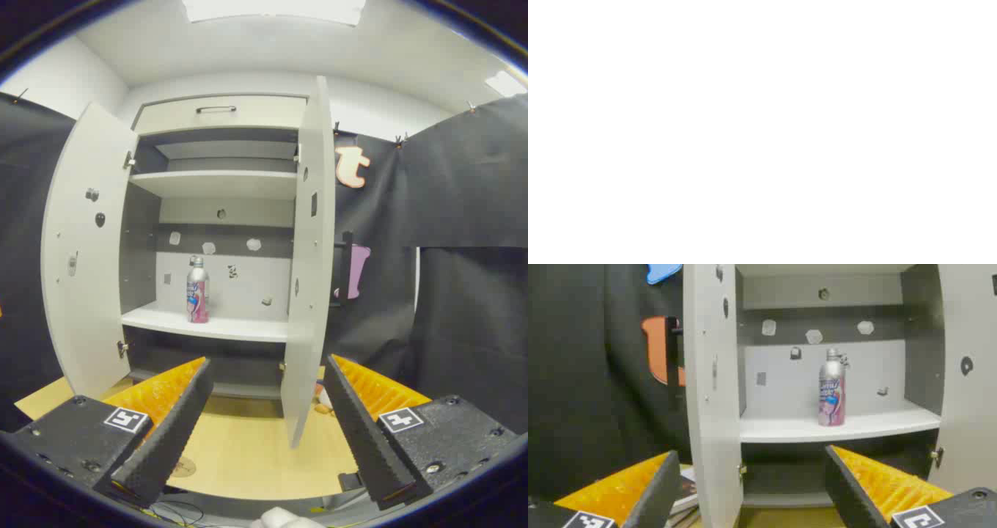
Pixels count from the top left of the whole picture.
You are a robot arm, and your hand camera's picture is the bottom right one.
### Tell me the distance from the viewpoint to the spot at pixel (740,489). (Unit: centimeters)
Somewhere near 59.4 cm.

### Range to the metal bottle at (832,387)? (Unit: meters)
Approximately 0.621 m.

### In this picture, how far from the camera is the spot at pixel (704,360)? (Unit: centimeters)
Estimated at 34.6 cm.

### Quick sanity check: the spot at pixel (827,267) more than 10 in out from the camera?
Yes.

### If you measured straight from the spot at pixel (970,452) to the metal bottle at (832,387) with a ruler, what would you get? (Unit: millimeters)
Somewhere around 342 mm.

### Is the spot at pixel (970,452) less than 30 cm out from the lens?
No.

